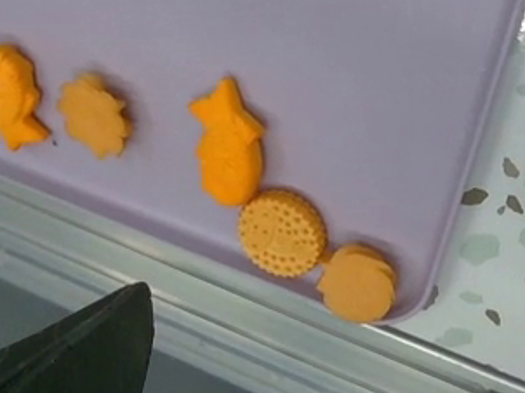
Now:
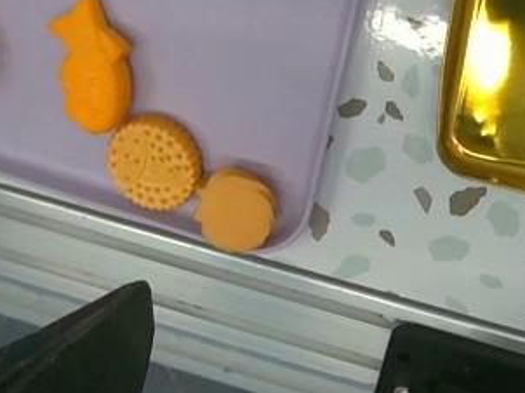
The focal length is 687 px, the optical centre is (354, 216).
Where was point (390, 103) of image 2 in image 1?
[511, 197]
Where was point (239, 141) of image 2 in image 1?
[357, 214]
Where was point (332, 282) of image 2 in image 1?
[434, 349]
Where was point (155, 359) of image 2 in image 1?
[256, 390]
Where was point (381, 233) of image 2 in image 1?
[487, 312]
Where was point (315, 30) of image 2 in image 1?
[445, 124]
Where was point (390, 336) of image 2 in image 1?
out of view
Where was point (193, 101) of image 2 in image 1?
[317, 173]
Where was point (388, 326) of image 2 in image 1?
out of view
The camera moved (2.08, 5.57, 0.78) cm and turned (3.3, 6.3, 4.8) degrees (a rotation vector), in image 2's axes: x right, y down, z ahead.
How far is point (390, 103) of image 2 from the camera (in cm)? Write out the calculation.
Same point in image 1: (511, 197)
Lens distortion: small
Without the rotation = (511, 197) rotated by (-3.3, -6.3, -4.8) degrees = (433, 227)
Shift in y = 227 - 103 = 124 px
Pixels from centre = 227 - 216 = 11 px
Depth = (focal length * move down - pixels from centre * move ahead) / shift = (687 * 5.57 - 11 * 0.78) / 124 = (3826.59 - 8.58) / 124 = 3818.01 / 124 = 30.8 cm
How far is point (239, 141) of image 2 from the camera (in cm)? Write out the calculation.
Same point in image 1: (357, 214)
Lens distortion: small
Without the rotation = (357, 214) rotated by (-3.3, -6.3, -4.8) degrees = (283, 257)
Shift in y = 257 - 141 = 116 px
Pixels from centre = 257 - 216 = 41 px
Depth = (focal length * move down - pixels from centre * move ahead) / shift = (687 * 5.57 - 41 * 0.78) / 116 = (3826.59 - 31.98) / 116 = 3794.61 / 116 = 32.7 cm
